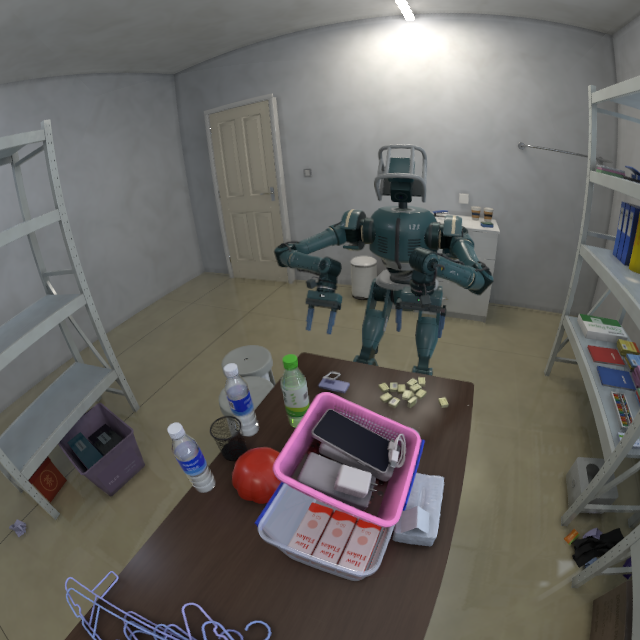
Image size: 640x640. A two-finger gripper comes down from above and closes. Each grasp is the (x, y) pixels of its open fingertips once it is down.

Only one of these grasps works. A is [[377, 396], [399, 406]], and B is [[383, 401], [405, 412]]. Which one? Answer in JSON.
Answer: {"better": "A", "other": "finger_hits_object"}

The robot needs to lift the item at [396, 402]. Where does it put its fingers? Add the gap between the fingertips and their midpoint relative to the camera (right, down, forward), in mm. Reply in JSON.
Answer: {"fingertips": [[378, 394], [399, 408]], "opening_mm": 83, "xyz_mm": [197, 233, 917]}

